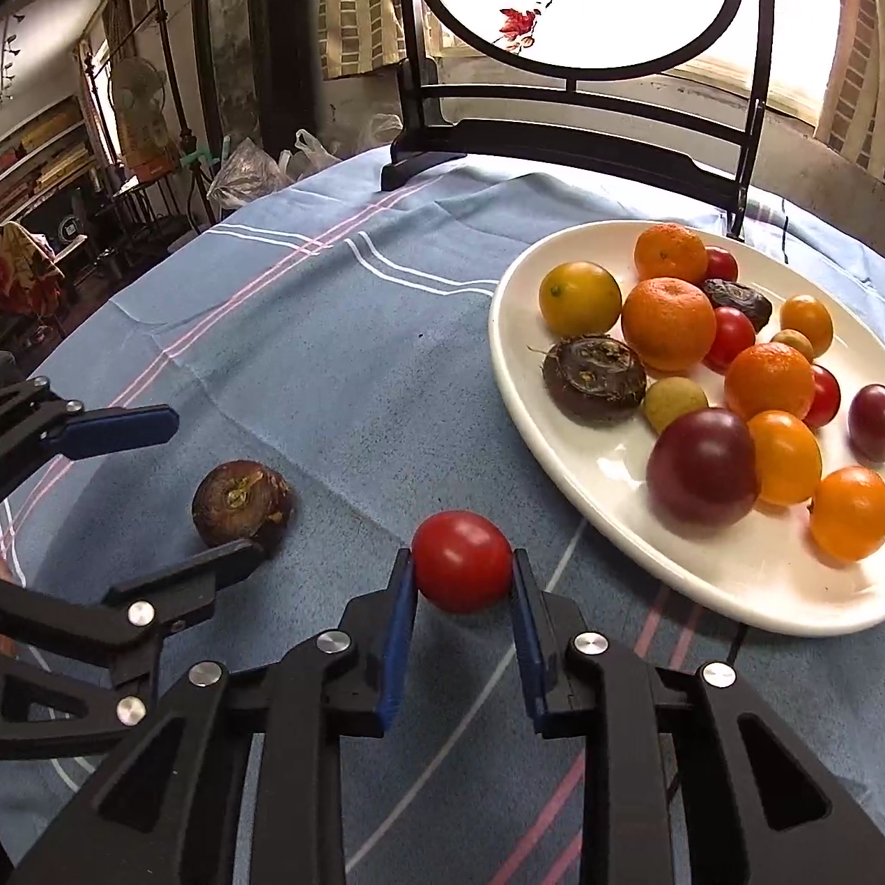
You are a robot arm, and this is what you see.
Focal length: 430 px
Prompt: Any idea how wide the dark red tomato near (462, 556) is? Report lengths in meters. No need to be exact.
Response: Somewhere near 0.03 meters.

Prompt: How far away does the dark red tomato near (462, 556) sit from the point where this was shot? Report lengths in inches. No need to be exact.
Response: Roughly 4 inches.

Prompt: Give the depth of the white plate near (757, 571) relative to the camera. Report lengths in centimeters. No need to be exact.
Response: 13 centimeters or so.

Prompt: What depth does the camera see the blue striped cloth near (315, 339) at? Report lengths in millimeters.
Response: I'd estimate 221 millimeters.

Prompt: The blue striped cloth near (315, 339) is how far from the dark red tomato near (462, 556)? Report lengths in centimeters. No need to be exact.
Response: Best guess: 17 centimeters.

